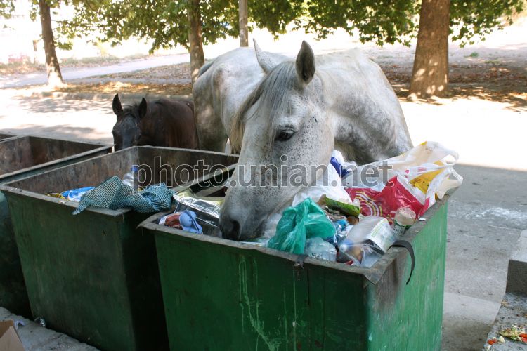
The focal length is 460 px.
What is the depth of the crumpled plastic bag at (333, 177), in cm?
231.1
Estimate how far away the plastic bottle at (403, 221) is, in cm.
192.7
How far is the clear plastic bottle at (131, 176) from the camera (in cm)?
349.4
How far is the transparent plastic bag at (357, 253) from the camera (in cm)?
171.9
